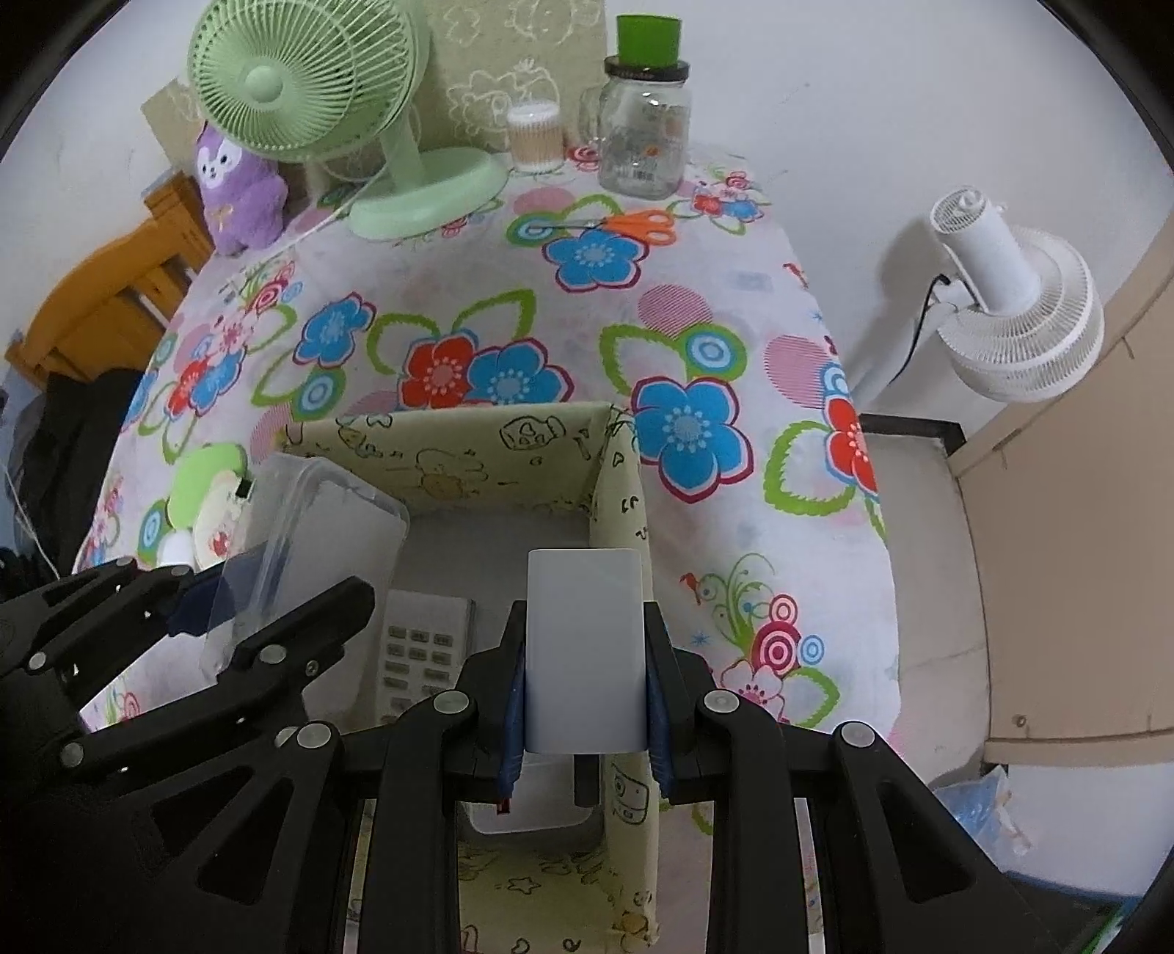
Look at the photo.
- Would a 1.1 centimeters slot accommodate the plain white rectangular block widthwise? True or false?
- false
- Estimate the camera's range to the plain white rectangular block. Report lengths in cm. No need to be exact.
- 10 centimeters
